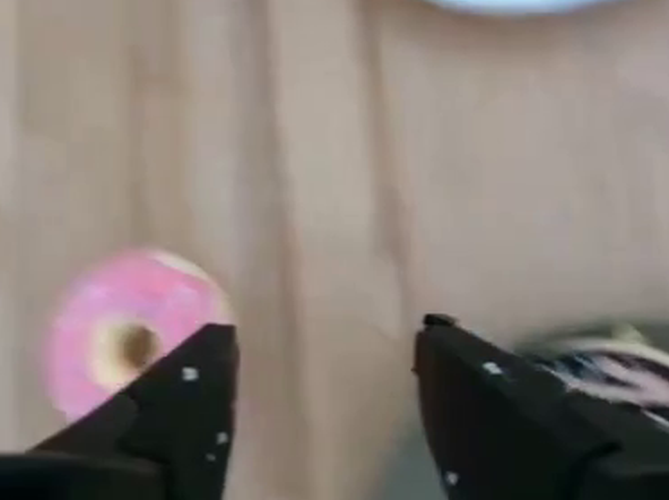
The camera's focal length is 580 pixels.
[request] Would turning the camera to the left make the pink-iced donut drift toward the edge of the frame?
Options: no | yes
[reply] no
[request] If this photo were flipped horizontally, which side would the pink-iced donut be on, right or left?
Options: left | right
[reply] right
